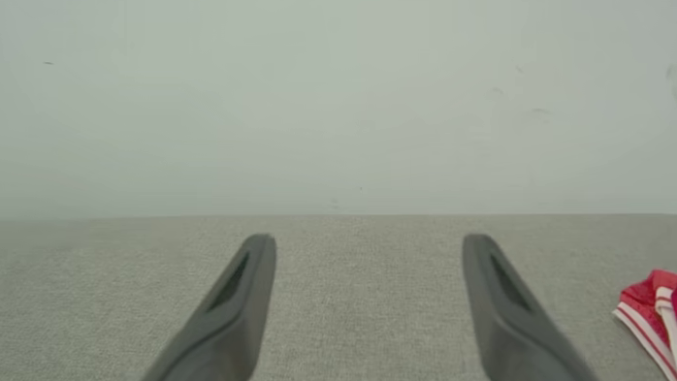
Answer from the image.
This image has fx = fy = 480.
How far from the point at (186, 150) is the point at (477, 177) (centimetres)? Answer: About 40.7 cm.
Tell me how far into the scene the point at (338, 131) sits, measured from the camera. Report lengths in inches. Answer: Looks like 25.4 in.
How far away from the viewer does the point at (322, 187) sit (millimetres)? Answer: About 673 mm from the camera.
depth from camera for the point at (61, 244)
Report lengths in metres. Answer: 0.492 m.
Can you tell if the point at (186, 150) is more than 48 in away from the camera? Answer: No
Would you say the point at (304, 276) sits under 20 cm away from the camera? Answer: No
